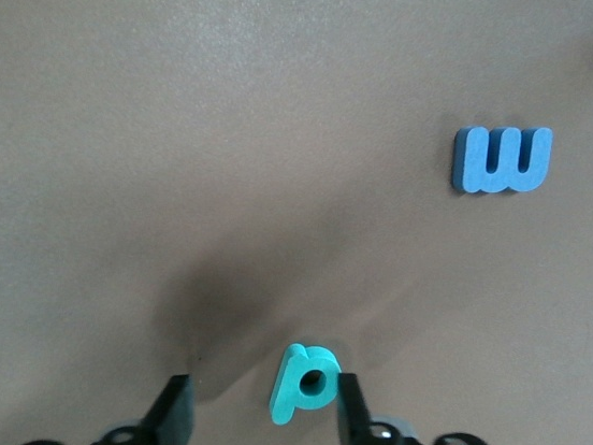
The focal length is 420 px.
Question: How far from the upright teal stem letter at pixel column 304, row 384 is point column 113, row 45? Reply in plain English.
Answer: About 13.8 cm apart.

Question: From the camera's point of view, which is nearer: point column 588, row 338 or the upright teal stem letter at pixel column 304, row 384? Reply in plain English.
Answer: The nearer one is the upright teal stem letter at pixel column 304, row 384.

Question: How much is the distance from point column 273, row 100 to point column 588, row 338? Reply in plain English.
Answer: About 18.0 cm.

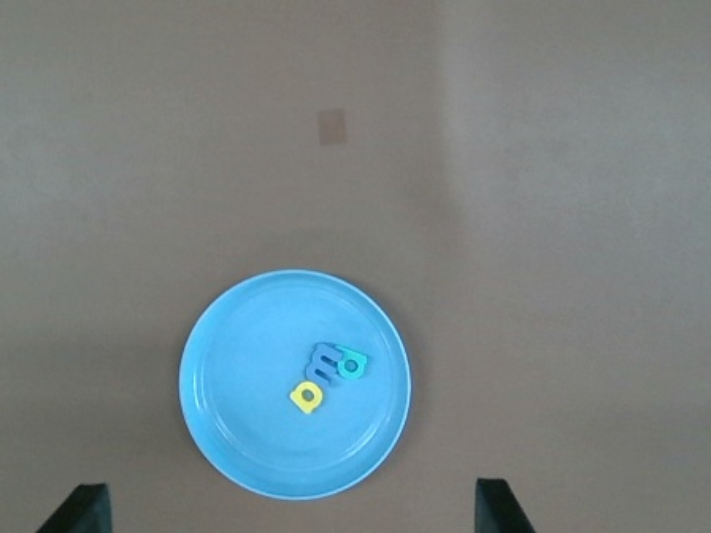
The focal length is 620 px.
Question: How far from the teal stem letter at pixel column 349, row 367 is point column 81, row 408? Reply in plain English.
Answer: About 24.7 cm apart.

Question: How much is the distance from point column 300, row 11 to point column 69, row 61? Reply in plain English.
Answer: About 21.0 cm.

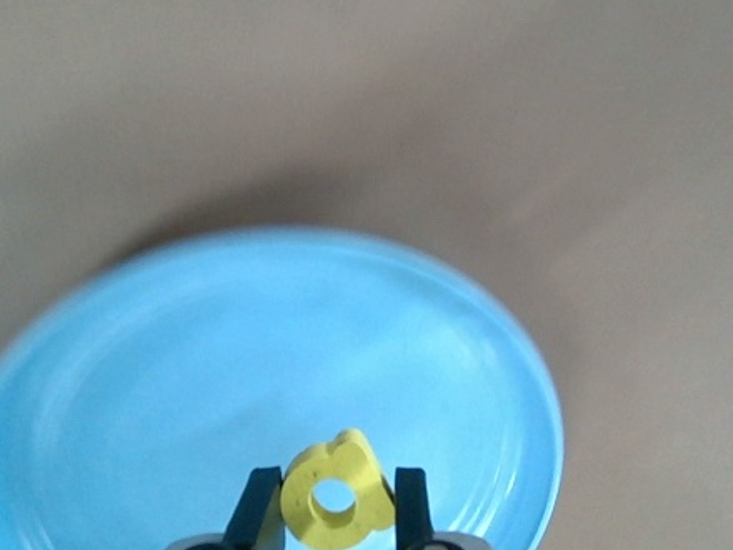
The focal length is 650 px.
Question: How far from the yellow round-bowled letter at pixel column 365, row 517 is the blue plate at pixel column 174, row 387? Reply in plain English.
Answer: About 9.0 cm apart.

Question: How much is the distance from point column 517, row 264 to point column 272, row 340? Reply in plain English.
Answer: About 8.7 cm.

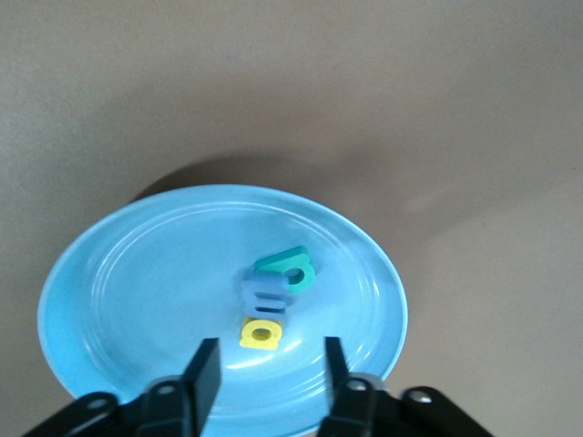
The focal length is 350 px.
Question: How far from the blue plate at pixel column 137, row 282 is point column 151, row 35? Reply in plain English.
Answer: About 12.3 cm apart.

Question: How much is the distance from the teal stem letter at pixel column 290, row 269 to point column 212, row 309? Reply in plain English.
Answer: About 5.3 cm.

